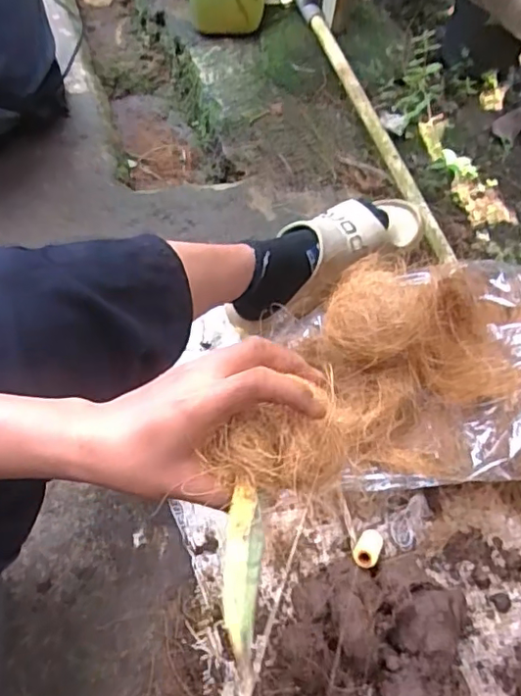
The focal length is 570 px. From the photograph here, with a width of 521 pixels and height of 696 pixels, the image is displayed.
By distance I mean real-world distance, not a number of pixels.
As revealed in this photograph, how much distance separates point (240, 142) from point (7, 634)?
0.853 meters

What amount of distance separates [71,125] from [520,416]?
85.3 centimetres

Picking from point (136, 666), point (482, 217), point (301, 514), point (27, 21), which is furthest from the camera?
point (482, 217)

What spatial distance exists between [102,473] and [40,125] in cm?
77.5

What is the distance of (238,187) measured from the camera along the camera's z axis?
95.3 cm

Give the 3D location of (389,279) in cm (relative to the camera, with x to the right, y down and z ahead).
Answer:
(13.9, -7.6, 67.2)

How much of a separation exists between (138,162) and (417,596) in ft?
3.169

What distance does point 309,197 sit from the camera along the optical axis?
953 mm

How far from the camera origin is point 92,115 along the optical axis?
40.93 inches

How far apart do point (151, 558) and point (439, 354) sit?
1.295 feet

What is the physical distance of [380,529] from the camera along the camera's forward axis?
689mm

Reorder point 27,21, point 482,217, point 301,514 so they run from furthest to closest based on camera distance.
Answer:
point 482,217 > point 27,21 > point 301,514

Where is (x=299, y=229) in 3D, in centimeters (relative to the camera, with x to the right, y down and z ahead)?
(4.5, -15.8, 78.5)

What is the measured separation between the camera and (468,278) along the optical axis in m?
0.756

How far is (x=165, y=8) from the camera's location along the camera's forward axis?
126.9cm

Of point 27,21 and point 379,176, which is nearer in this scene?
point 27,21

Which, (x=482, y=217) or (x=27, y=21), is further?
(x=482, y=217)

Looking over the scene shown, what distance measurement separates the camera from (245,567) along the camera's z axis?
0.294 m

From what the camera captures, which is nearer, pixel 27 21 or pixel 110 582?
pixel 110 582

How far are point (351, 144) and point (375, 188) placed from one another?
9.4 centimetres

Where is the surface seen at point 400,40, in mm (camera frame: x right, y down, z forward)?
(247, -568, 1113)

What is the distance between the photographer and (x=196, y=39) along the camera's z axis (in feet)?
3.850

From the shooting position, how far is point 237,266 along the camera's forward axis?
66.1 centimetres
